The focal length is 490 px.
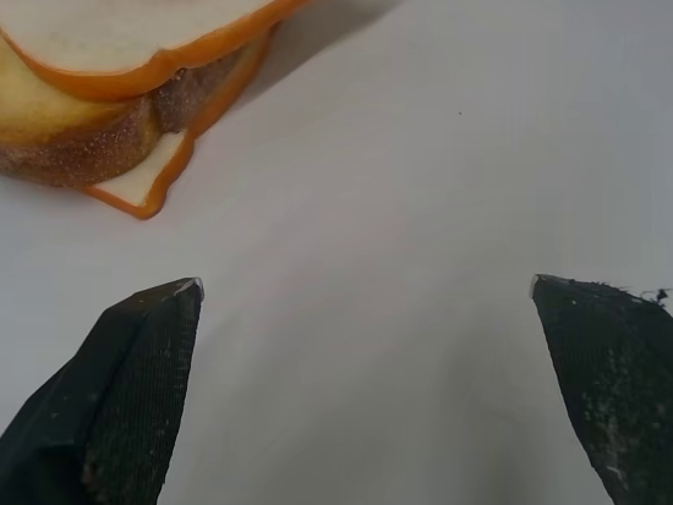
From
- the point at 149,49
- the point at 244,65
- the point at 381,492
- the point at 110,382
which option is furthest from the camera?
the point at 244,65

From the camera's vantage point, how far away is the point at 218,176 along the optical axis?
0.172m

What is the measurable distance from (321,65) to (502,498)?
0.542ft

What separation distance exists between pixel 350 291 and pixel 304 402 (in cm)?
3.6

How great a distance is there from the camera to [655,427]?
6.7 cm

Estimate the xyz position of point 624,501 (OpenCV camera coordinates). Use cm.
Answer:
(4.4, 3.8, 7.3)

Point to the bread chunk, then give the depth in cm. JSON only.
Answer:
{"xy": [34, 111], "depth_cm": 14.8}

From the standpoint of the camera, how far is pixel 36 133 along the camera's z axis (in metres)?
0.145

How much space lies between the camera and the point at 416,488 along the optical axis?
0.119 meters

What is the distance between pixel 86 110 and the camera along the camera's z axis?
0.147 m

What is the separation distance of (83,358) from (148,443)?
1.7cm

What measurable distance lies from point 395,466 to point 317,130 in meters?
0.118

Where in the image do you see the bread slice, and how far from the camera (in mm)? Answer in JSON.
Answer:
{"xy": [170, 9], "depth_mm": 157}

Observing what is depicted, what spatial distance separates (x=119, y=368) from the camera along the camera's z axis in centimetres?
6.5

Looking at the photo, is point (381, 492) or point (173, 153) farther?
point (173, 153)

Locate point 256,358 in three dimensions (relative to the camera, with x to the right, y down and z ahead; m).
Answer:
(-0.022, 0.030, 0.134)

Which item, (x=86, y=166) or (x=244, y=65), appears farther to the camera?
(x=244, y=65)

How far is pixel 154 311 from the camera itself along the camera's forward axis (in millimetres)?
79

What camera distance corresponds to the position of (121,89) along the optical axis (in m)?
0.146
